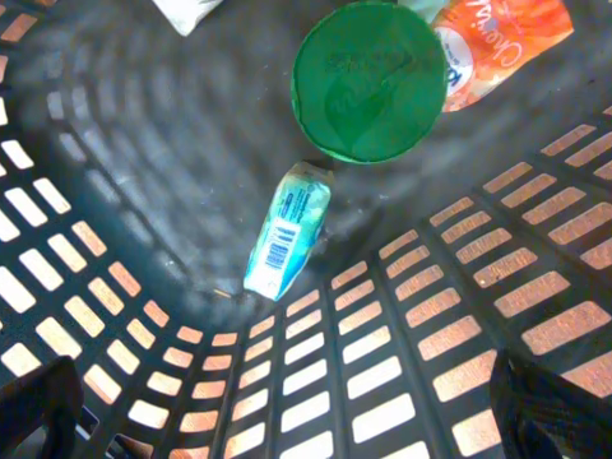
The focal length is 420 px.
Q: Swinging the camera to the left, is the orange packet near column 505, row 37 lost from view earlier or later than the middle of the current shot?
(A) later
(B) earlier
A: (B)
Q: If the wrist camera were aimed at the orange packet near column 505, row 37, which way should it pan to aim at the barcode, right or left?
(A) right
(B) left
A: (B)
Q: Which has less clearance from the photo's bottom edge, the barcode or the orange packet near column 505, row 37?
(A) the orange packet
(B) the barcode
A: (B)
